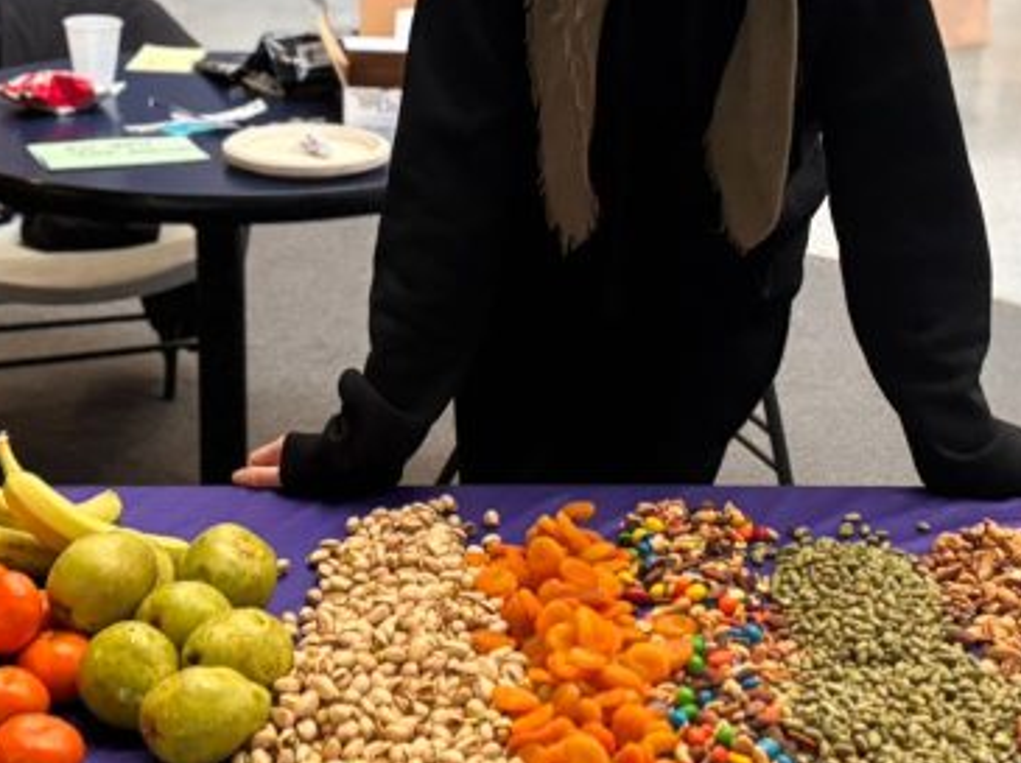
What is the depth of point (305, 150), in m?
3.179
